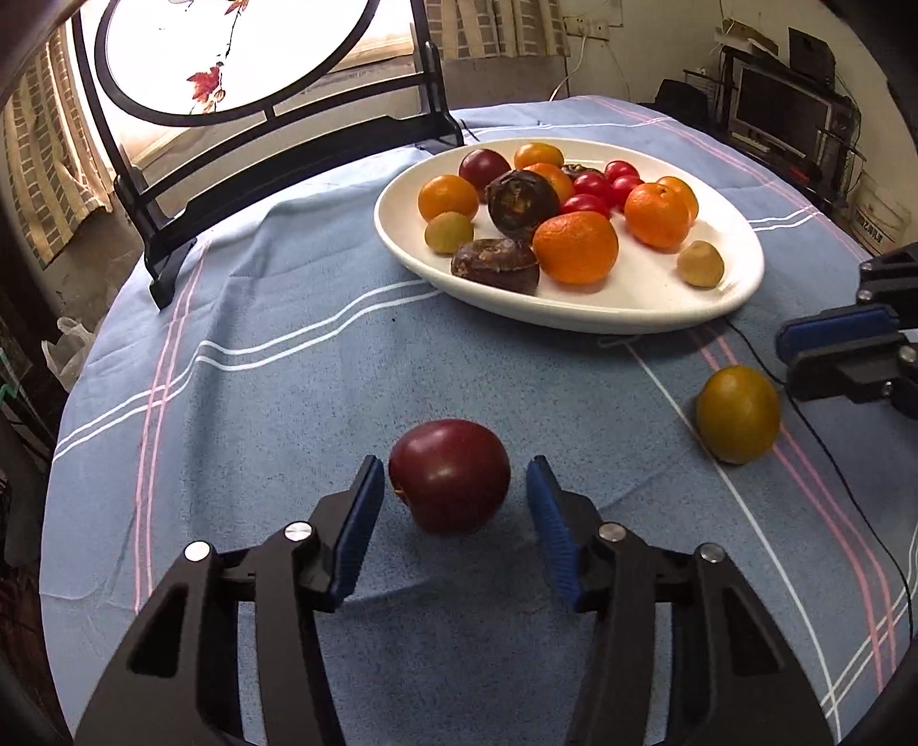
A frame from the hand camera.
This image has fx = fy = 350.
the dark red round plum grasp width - 0.035 meters.
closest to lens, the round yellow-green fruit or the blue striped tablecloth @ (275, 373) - The round yellow-green fruit.
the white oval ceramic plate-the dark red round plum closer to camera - The dark red round plum.
